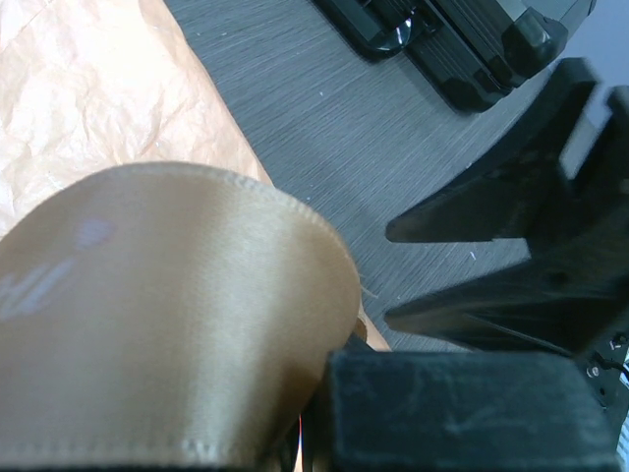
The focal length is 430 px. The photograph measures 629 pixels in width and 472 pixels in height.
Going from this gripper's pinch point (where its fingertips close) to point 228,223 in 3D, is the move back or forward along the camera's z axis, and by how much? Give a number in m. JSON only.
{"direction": "back", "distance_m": 0.095}

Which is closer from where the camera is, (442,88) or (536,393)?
(536,393)

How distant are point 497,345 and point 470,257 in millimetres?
192

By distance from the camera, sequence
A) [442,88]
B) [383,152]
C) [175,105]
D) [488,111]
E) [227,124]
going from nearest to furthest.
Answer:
[175,105] → [227,124] → [383,152] → [442,88] → [488,111]

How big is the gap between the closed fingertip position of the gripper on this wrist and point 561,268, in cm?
9.9

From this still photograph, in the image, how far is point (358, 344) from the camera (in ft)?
0.287

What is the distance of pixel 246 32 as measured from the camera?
1.132ft

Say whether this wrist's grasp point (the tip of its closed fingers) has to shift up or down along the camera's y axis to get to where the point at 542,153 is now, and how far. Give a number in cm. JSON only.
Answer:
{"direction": "up", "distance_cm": 5.7}

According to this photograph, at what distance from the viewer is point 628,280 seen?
0.473 ft

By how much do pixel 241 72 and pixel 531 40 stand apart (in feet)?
0.810

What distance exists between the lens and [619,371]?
1.345 feet

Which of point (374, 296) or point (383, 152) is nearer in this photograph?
point (374, 296)

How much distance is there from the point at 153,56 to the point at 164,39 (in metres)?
0.013

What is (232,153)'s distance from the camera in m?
0.245

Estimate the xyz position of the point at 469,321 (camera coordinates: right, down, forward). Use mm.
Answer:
(68, 37, 188)

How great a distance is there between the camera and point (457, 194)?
0.714 feet

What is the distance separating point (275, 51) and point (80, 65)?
0.638 ft

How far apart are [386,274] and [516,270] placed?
6.37 inches

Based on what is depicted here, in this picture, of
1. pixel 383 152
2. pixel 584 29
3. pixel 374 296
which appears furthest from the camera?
pixel 584 29

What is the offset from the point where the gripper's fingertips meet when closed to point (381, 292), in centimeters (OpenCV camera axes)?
(5.7, 2.4, 17.2)

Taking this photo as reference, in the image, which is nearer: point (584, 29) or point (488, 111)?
point (488, 111)

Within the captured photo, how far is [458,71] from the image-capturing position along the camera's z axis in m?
0.412

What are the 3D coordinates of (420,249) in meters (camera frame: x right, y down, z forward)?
(0.087, 0.011, 0.354)

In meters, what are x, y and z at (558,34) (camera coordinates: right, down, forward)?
(0.213, -0.176, 0.373)

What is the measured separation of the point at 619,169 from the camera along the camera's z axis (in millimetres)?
167

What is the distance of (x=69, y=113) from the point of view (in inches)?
7.34

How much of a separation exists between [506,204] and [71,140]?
0.698ft
